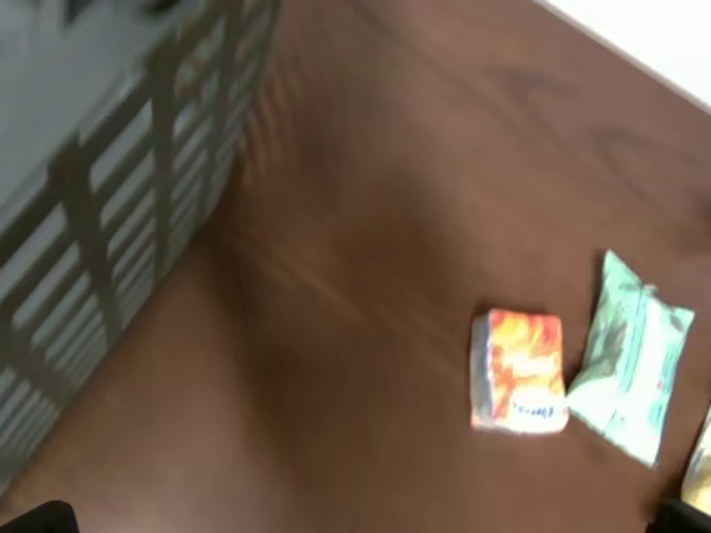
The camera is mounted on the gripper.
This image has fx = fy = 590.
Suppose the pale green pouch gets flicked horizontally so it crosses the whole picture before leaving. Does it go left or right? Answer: left
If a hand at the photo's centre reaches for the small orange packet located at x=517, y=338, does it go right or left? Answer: right
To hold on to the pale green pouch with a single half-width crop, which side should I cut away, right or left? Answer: left
